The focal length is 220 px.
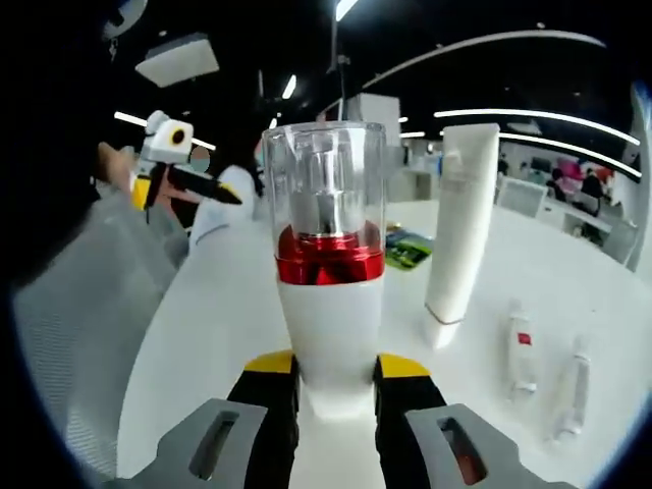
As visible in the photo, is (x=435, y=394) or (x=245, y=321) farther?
(x=245, y=321)

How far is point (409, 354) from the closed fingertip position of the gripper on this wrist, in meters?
0.074

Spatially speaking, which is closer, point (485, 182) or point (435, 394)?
point (435, 394)

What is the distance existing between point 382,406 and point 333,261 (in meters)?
0.054

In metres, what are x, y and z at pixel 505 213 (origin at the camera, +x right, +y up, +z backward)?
(0.681, 0.172, -0.680)

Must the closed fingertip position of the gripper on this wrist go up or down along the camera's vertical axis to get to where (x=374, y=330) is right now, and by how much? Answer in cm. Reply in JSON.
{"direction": "up", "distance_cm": 2.5}

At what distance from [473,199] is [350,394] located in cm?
13.5

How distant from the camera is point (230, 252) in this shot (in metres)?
0.398

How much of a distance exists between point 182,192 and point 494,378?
0.450 m

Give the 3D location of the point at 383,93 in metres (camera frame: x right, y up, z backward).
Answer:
(1.035, 3.807, -3.939)

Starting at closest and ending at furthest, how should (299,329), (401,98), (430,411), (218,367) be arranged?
1. (430,411)
2. (299,329)
3. (218,367)
4. (401,98)

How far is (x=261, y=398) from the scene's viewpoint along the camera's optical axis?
2.39 inches

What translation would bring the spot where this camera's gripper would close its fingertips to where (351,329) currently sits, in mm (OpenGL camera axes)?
(-7, 29, 53)

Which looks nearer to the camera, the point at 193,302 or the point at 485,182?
the point at 485,182

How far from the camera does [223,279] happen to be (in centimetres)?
29.8

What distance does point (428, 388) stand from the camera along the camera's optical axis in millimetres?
69

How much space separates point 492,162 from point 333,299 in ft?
0.407

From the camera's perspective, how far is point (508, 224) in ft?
1.750

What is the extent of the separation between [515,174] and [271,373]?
532.5 cm

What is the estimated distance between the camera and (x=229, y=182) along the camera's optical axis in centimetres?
66.3

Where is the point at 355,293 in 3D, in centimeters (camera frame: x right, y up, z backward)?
(0.5, -1.3, -7.0)

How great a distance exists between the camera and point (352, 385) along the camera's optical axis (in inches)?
3.38

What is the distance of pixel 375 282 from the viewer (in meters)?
0.073

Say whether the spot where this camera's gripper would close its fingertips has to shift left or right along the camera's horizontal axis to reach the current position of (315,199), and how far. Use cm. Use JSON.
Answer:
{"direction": "left", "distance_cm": 1.8}

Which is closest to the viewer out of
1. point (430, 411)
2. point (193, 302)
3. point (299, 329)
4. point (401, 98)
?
point (430, 411)

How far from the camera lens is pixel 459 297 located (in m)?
0.148
